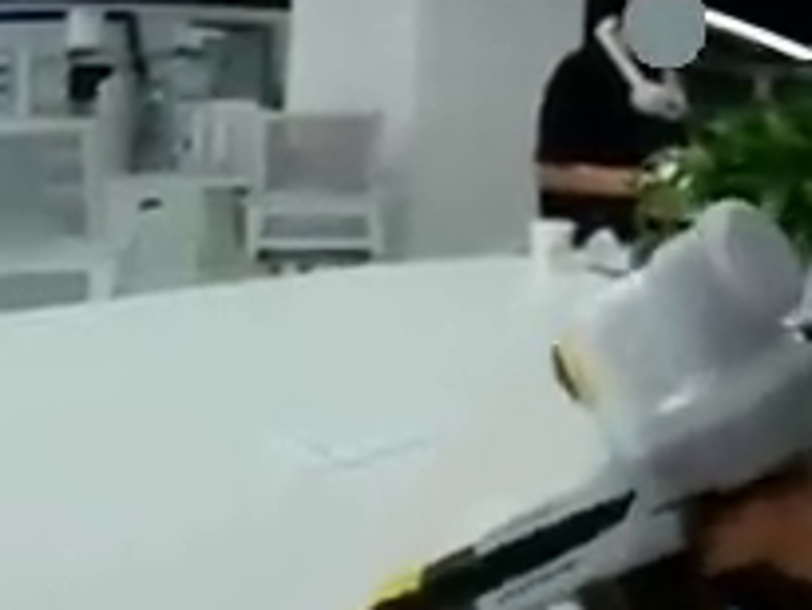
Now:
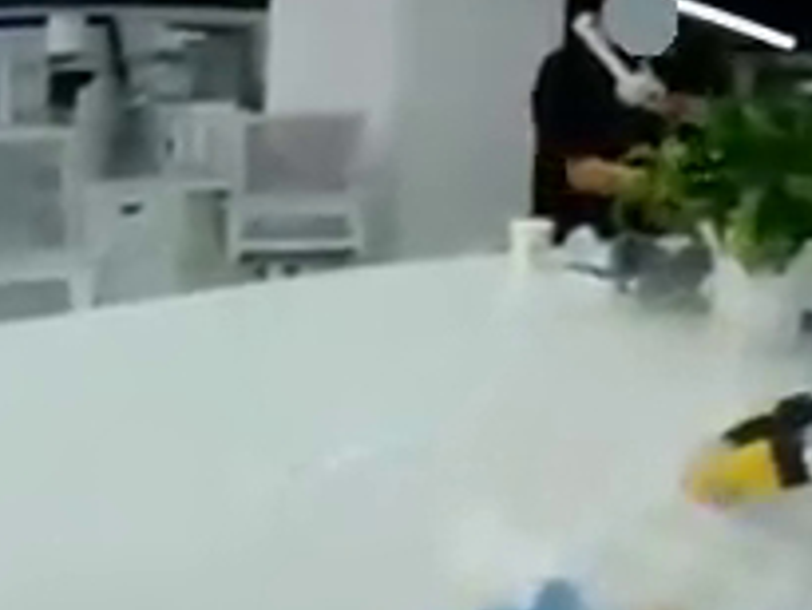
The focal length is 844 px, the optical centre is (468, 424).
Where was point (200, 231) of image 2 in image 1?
[218, 227]
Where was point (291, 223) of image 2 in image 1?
[308, 222]
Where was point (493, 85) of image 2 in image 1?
[509, 89]
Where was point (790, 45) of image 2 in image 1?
[808, 57]
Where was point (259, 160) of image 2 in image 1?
[279, 158]
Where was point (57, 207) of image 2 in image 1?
[77, 200]
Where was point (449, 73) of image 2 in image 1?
[469, 76]
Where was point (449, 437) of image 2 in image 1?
[473, 429]
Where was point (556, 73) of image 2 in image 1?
[568, 79]
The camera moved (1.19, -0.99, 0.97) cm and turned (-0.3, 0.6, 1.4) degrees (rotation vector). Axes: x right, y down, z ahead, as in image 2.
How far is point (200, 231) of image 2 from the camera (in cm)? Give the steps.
In image 1: (218, 227)
Lens distortion: too large to triangulate
Depth by eye ≈ 267.4 cm
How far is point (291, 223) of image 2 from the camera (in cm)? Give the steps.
In image 1: (308, 222)
Lens distortion: small
With the camera's turn undone = (308, 222) rotated by (0.3, -0.6, -1.4) degrees = (294, 221)
Parallax in x = 294 − 291 = 3 px, too small to triangulate
Depth by eye ≈ 287.3 cm
